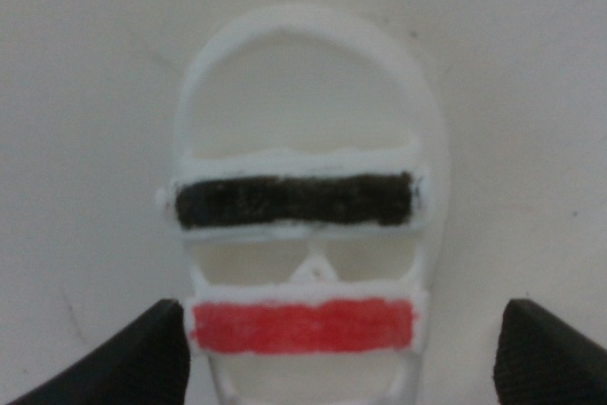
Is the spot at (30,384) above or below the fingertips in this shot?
below
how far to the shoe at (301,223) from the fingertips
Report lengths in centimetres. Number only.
5
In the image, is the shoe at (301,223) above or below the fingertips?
above
